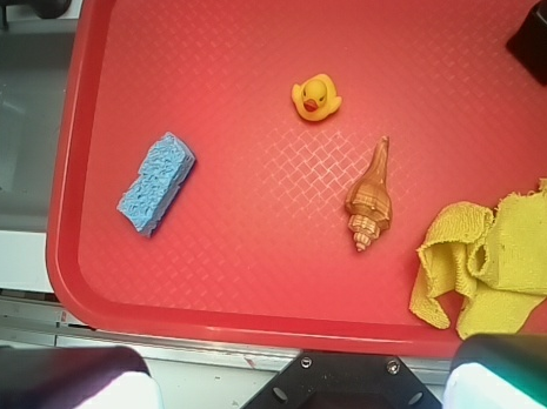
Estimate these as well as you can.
(1) Which one is farther, camera-wise: the surface at (404, 309) or the tray near (98, 120)? Use a full sentence.
Solution: Of the surface at (404, 309) and the tray near (98, 120), the one with the larger depth is the tray near (98, 120).
(2) Can you estimate how far the surface at (411, 133) is from the tray near (98, 120)? Round it. Use a full sentence.
Solution: The actual distance between the tray near (98, 120) and the surface at (411, 133) is close to 25 centimeters.
(3) If I drew a straight line from the surface at (69, 193) to the surface at (241, 159), how long would it be? Round it. Reply in plain English.
Solution: Straight-line distance, the surface at (69, 193) to the surface at (241, 159): 13 centimeters.
(4) how far away is the surface at (411, 133) from the camera in this shot
Round it. Use a full sentence.
Solution: Seen from the camera, the surface at (411, 133) lies at a depth of 30 centimeters.
(5) camera to the surface at (241, 159) distance pls
Round it. Use a full sentence.
Solution: From the lens, the surface at (241, 159) is about 30 centimeters away.
(6) What's the z-distance of the surface at (286, 38) from the camera? Round it. Use a full sentence.
Solution: The surface at (286, 38) appears at a camera distance of 32 centimeters.
(7) depth of the surface at (69, 193)
Round it. Use a full sentence.
Solution: The distance between the lens and the surface at (69, 193) is 30 centimeters.
